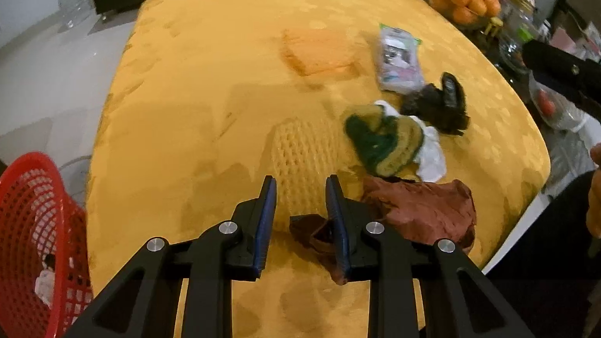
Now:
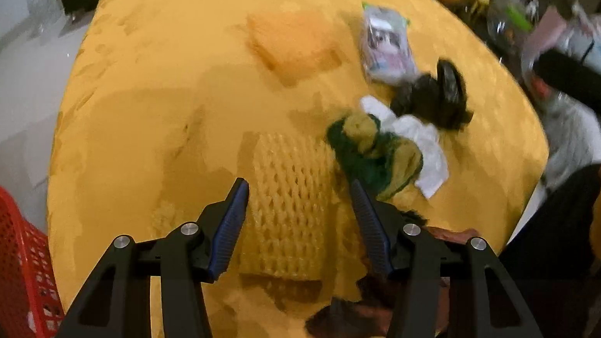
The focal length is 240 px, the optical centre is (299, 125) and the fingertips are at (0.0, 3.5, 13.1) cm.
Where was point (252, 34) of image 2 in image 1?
[285, 46]
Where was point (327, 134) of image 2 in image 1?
[343, 128]
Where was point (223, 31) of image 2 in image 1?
[258, 42]
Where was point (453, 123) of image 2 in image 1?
[452, 127]
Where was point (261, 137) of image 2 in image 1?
[289, 128]
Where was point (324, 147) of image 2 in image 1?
[341, 139]
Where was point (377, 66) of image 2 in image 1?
[389, 78]
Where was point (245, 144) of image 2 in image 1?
[275, 135]
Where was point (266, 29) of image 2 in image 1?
[297, 42]
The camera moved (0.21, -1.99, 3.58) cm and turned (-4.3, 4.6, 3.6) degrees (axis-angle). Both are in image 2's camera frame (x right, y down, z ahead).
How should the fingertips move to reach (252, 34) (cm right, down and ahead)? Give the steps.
In image 1: (285, 46)
Lens distortion: small
Corrected for the turn = (285, 46) rotated by (4.3, -4.6, -3.6) degrees = (259, 26)
Shift in y = 26 − 34 = -8 px, too small to triangulate
Estimated depth ≈ 19.7 cm
Right of the camera ≈ -4.1 cm
Down from the camera ≈ -8.0 cm
Offset = (right, down, depth) − fingertips = (-4.1, -8.0, 19.7) − (0.0, 3.5, 13.1) = (-4.1, -11.5, 6.6) cm
Between the fingers? no
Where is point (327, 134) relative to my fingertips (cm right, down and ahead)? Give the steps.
In image 1: (343, 128)
Lens distortion: small
Corrected for the turn = (343, 128) rotated by (4.3, -4.6, -3.6) degrees = (323, 108)
Shift in y = 108 − 134 = -26 px
Pixels from centre = 108 − 125 = -17 px
Depth = (focal length × move down − pixels from centre × move ahead) / shift = (240 × (-1.99) − (-17) × 3.58) / (-26) = (-477.6 − (-60.86)) / (-26) = -416.74 / (-26) = 16.0 cm
Right of the camera = (x − centre x) × depth / focal length = (327 − 299) × 16.0 / 240 = 1.9 cm
Down from the camera = (y − centre y) × depth / focal length = (134 − 125) × 16.0 / 240 = 0.6 cm
Offset = (right, down, depth) − fingertips = (1.9, 0.6, 16.0) − (0.0, 3.5, 13.1) = (1.9, -2.9, 2.9) cm
Between the fingers? no
